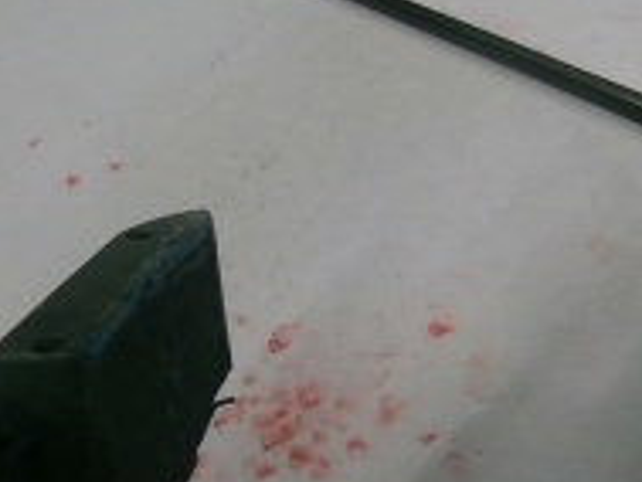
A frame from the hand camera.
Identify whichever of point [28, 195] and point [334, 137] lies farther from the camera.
Point [28, 195].
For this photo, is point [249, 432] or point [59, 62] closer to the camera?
Point [249, 432].
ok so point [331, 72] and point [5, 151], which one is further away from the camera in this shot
Point [5, 151].
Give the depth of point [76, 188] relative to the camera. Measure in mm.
Approx. 198 mm.
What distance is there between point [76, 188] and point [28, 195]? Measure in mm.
Approx. 15 mm.
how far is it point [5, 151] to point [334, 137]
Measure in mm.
Approx. 99 mm.
